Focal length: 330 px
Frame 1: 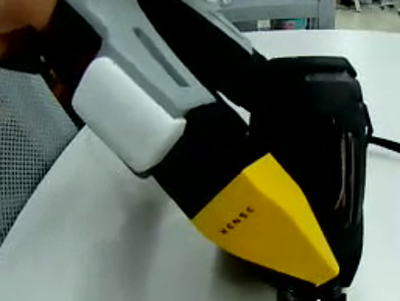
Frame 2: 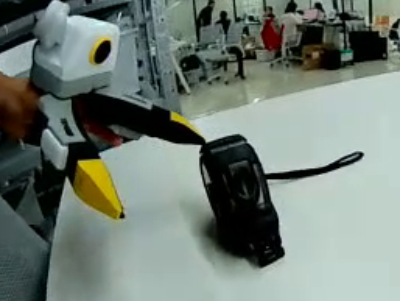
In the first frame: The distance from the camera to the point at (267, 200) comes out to 8.9 centimetres.
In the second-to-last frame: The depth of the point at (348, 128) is 10.2 centimetres.
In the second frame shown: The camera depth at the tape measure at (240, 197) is 25.6 centimetres.
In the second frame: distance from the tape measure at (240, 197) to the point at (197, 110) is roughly 350.4 centimetres
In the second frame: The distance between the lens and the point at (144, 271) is 28.3 centimetres.
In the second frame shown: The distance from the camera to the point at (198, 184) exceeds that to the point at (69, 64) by 14.9 centimetres.
